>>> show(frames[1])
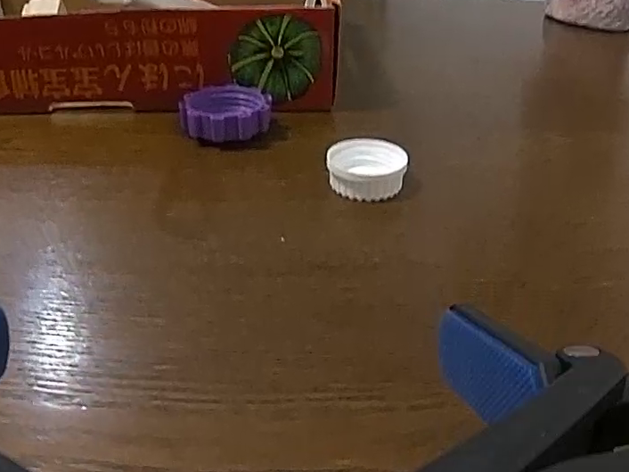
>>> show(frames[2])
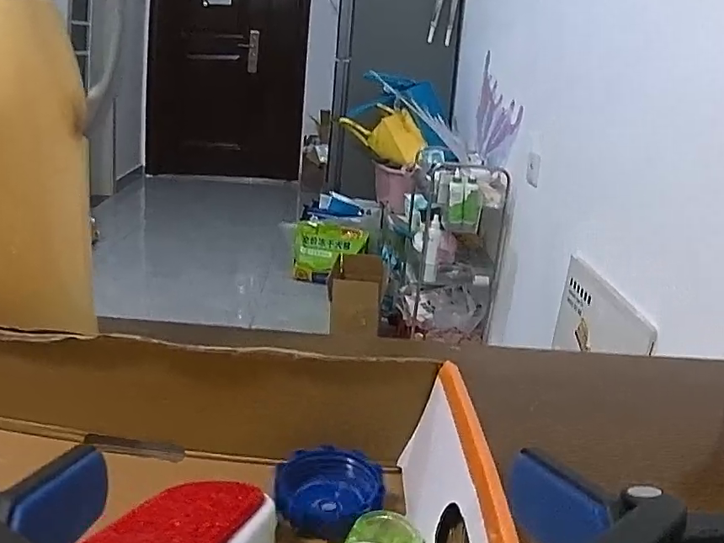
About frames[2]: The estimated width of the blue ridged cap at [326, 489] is 5.3 cm.
